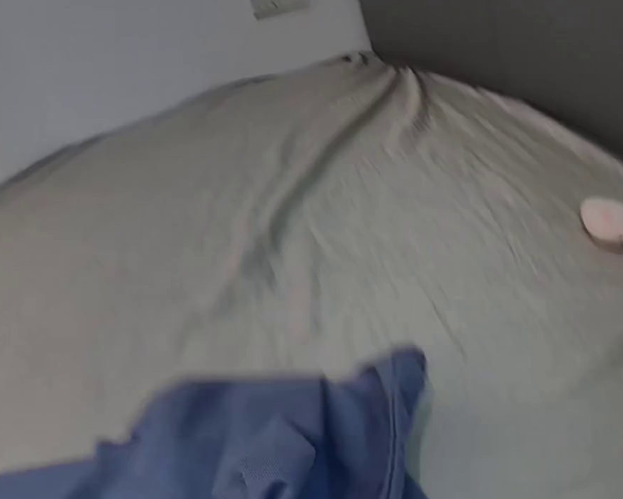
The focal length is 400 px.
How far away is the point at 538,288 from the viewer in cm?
27.0

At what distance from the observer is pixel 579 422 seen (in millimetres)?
181

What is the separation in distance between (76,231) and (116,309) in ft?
0.901

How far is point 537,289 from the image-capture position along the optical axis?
26.9cm

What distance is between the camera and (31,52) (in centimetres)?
104.2

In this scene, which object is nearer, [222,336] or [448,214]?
[222,336]

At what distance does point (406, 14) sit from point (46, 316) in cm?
97.1

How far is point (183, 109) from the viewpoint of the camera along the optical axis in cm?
112.2

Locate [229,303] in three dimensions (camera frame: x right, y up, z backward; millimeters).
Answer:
(-67, -43, -321)

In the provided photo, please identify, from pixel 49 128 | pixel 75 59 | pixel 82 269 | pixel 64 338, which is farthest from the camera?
pixel 49 128

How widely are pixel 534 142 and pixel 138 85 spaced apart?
1.184 m

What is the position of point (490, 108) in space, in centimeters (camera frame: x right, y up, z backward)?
(29.1, 24.2, -60.9)

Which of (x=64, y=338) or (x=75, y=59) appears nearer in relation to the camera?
(x=64, y=338)

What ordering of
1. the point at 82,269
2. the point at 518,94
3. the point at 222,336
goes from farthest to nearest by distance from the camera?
the point at 518,94 > the point at 82,269 > the point at 222,336

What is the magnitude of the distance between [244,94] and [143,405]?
979 mm

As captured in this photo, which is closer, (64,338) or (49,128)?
(64,338)

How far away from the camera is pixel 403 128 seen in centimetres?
58.1

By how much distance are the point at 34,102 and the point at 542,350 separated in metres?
1.526

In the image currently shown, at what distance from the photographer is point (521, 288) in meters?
0.274

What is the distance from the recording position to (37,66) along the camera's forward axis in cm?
107.0

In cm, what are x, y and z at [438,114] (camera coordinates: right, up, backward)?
(20.2, 22.2, -61.2)

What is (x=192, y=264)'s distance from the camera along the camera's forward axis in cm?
38.3

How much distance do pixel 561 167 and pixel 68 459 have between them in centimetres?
54.9
